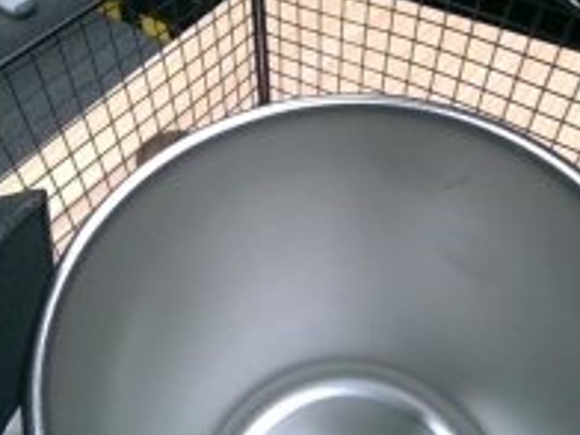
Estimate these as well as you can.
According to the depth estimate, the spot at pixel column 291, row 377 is 114 millimetres from the camera.
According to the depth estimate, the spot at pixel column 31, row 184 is 413 millimetres from the camera.
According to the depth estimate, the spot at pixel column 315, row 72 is 492 millimetres from the camera.
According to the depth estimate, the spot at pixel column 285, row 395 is 113 millimetres from the camera.
